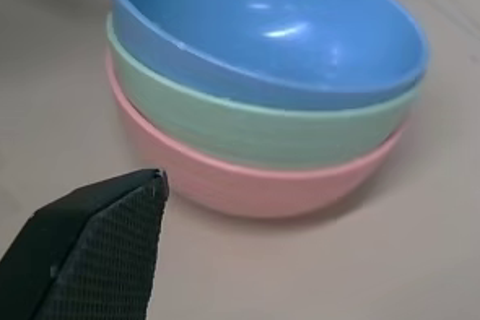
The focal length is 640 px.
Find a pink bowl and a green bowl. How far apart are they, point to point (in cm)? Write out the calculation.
Pink bowl: pixel (236, 190), depth ≈ 25.4 cm
Green bowl: pixel (241, 134), depth ≈ 23.7 cm
Difference in the image plane ≈ 2.3 cm
Depth difference = 25.4 − 23.7 = 1.7 cm
Distance = √(difference in the image plane² + depth difference²) = √(2.3² + 1.7²) = 2.9 cm
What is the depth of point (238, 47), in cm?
32.9
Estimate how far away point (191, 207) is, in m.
0.280
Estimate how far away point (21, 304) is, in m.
0.062
